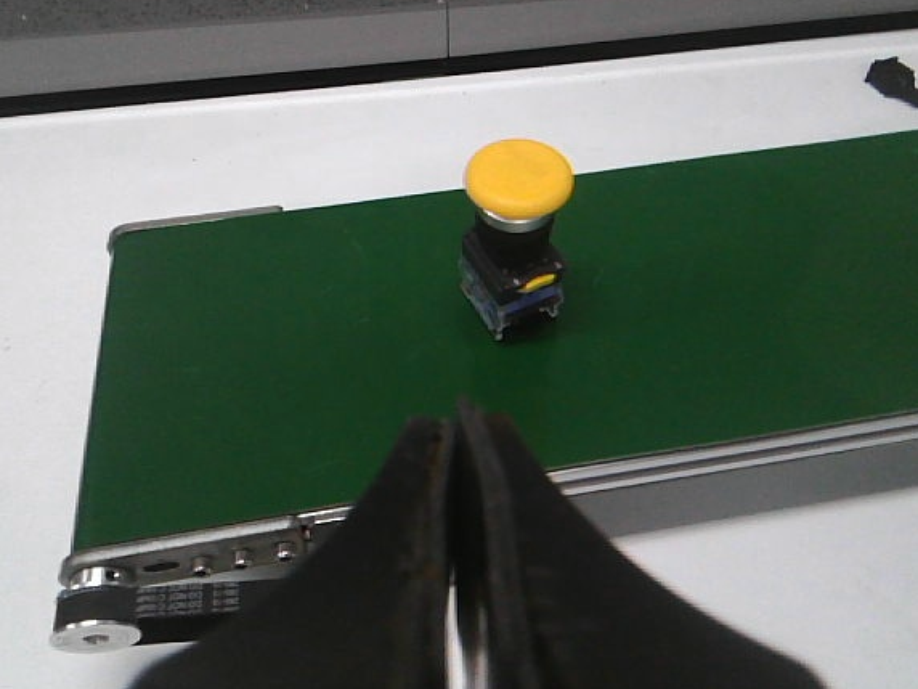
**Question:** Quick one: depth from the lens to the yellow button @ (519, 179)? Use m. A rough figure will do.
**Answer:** It's 0.26 m away.

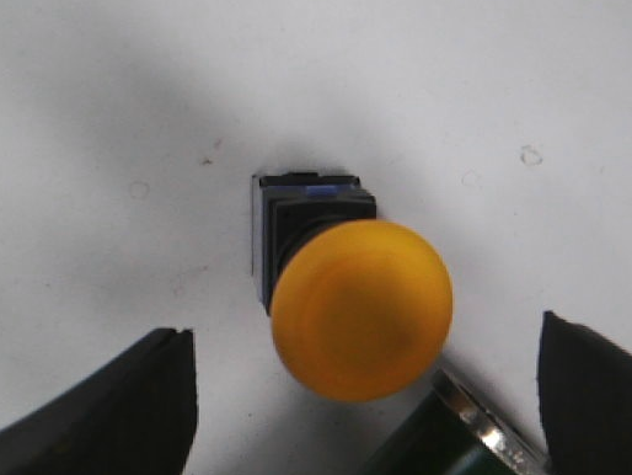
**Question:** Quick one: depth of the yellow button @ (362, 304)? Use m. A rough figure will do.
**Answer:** It's 0.12 m away.

